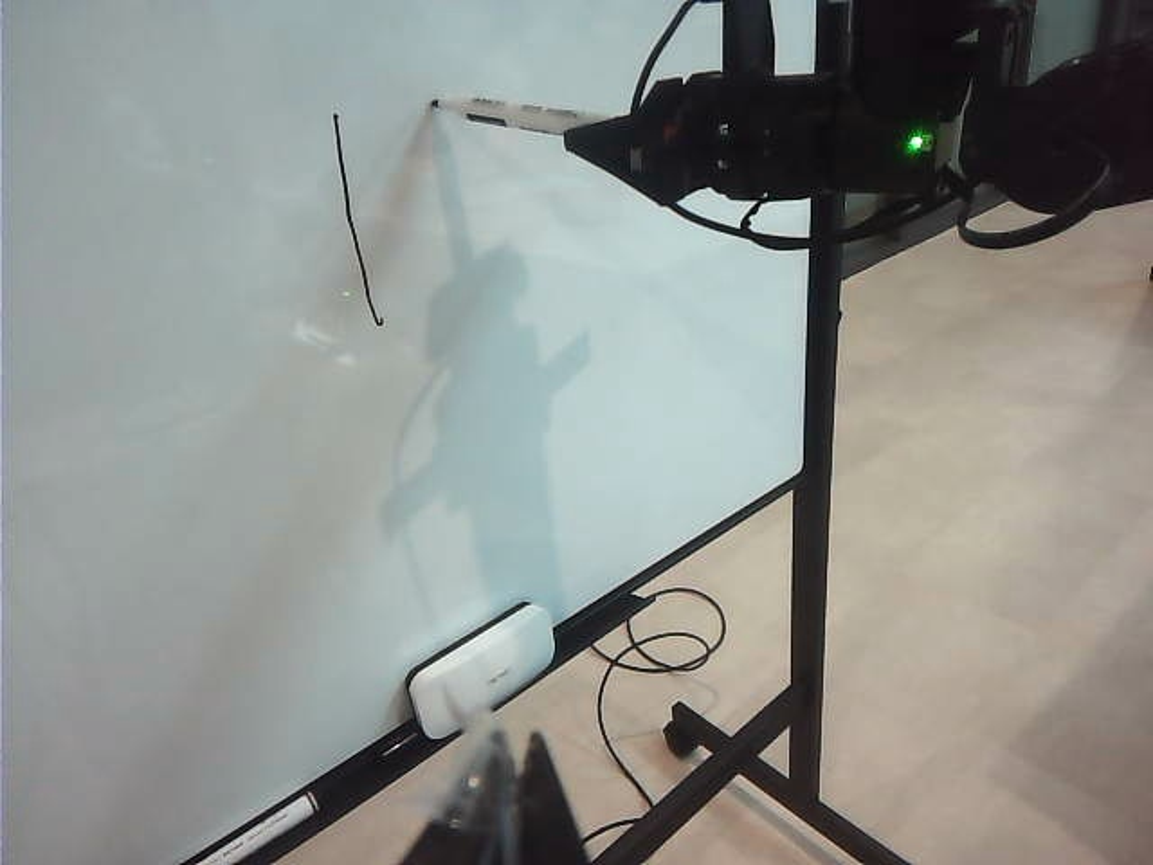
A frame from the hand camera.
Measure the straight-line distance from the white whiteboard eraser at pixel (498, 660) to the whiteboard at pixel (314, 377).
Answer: 0.28 m.
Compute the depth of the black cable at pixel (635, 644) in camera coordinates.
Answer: 1.71 m.
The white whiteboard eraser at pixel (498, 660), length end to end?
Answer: 0.13 m.
